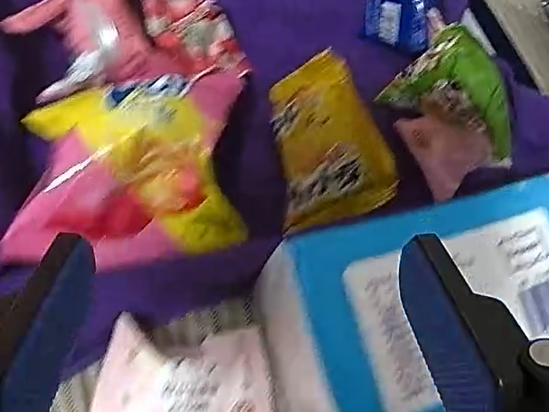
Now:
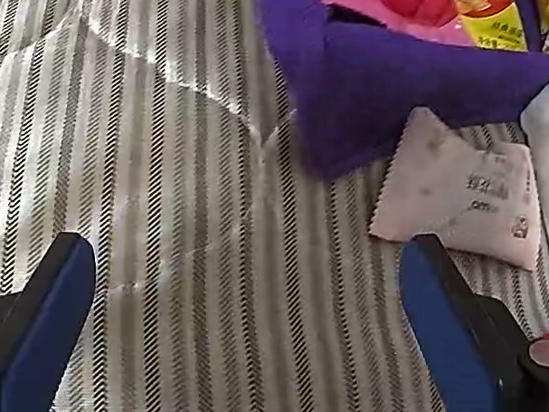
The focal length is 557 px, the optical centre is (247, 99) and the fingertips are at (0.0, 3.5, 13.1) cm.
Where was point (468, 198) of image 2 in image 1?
[167, 403]
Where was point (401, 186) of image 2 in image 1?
[109, 392]
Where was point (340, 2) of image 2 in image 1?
[13, 251]
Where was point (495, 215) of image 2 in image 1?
[201, 411]
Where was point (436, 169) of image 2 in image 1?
[136, 378]
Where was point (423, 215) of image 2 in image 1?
out of view
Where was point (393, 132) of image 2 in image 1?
[99, 343]
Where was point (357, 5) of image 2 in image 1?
[33, 247]
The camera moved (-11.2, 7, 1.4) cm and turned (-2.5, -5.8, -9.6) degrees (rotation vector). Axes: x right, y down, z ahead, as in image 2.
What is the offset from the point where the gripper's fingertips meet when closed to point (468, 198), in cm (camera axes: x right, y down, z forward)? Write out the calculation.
In image 1: (167, 403)
Lens distortion: too large to triangulate
Depth by eye ≈ 19.2 cm
Right of the camera ≈ 8.2 cm
Down from the camera ≈ 3.6 cm
From the fingertips = (right, down, depth) - fingertips = (8.2, 3.6, 19.2) - (0.0, 3.5, 13.1) = (8.2, 0.1, 6.1) cm
Between the fingers? no
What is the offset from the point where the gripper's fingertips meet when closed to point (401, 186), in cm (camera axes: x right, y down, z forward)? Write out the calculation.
In image 1: (109, 392)
Lens distortion: too large to triangulate
Depth by eye ≈ 19.9 cm
Right of the camera ≈ 5.7 cm
Down from the camera ≈ 3.2 cm
From the fingertips = (right, down, depth) - fingertips = (5.7, 3.2, 19.9) - (0.0, 3.5, 13.1) = (5.7, -0.3, 6.8) cm
Between the fingers? no
